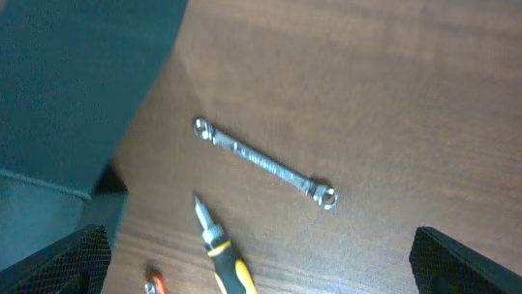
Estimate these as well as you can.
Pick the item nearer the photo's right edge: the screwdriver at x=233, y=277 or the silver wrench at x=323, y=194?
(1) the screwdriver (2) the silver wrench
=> (2) the silver wrench
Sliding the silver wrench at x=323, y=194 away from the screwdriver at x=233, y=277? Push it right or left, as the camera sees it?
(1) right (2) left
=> (1) right
